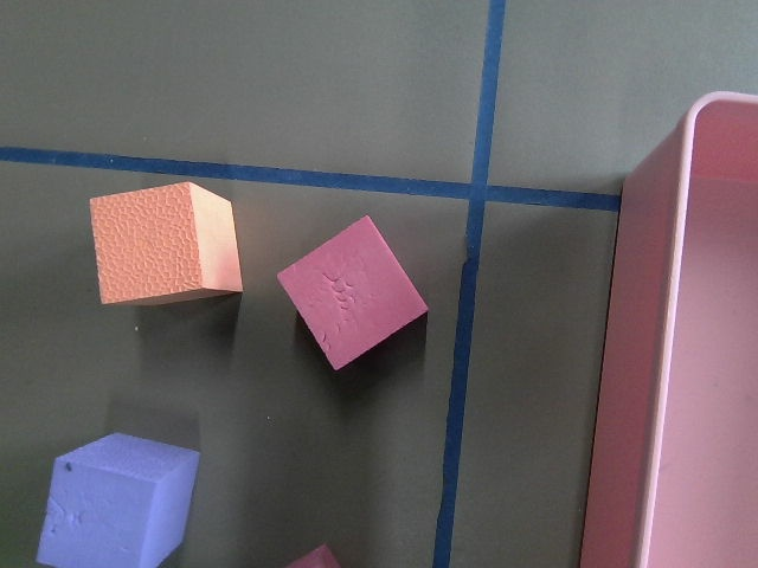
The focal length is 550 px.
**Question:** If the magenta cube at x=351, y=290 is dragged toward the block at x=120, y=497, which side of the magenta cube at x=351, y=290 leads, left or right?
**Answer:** Left

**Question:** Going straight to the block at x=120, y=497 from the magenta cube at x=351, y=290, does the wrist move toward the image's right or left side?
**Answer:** Left

